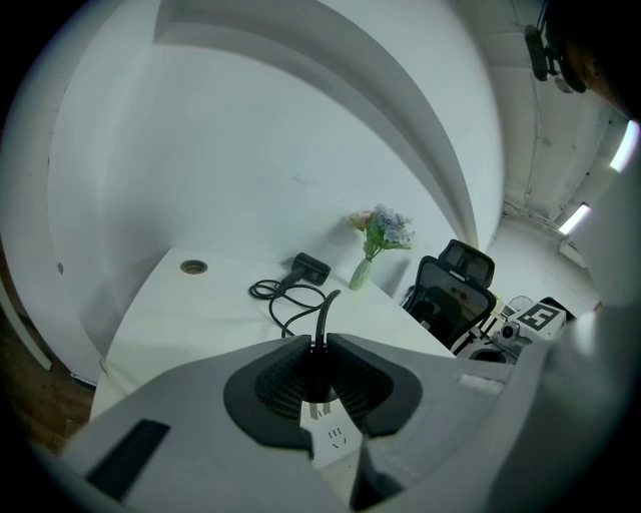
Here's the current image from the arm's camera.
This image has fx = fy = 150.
[request] Which one is closer up, pixel (x=233, y=182) or pixel (x=390, y=171)?
[reply] pixel (x=233, y=182)
[request] Find the depth of pixel (x=446, y=242). (in centimetres) Digits only.
[reply] 123
[request] How much distance separates the camera from pixel (x=240, y=205), in centimetres? Digits only.
[reply] 40
[request] What distance is pixel (x=281, y=194) from the camera at, in centimetres? Digits only.
[reply] 44
[request] Out of pixel (x=323, y=178) and pixel (x=218, y=331), which one is the farther away?
[reply] pixel (x=323, y=178)
